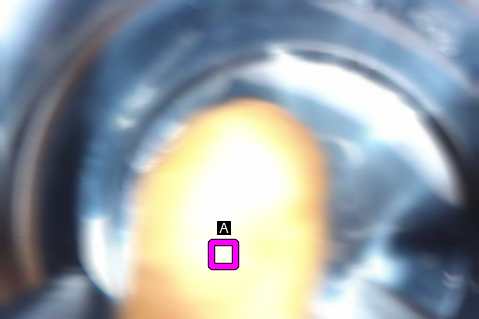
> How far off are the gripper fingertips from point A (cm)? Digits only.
2.2
